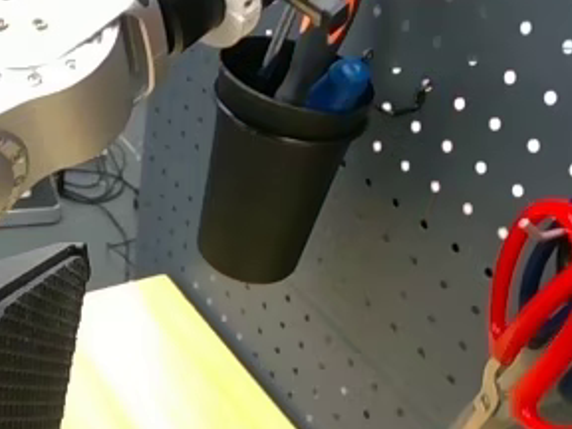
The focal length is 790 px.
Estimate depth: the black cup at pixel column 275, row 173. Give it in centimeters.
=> about 36.5 centimeters
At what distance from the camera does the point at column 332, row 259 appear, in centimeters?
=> about 49.0 centimeters
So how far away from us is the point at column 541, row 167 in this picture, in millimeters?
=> about 336 millimeters
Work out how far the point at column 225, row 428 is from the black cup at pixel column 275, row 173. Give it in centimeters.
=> about 26.2 centimeters
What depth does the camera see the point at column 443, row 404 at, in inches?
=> about 16.8 inches
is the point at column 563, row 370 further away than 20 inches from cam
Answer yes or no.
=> no
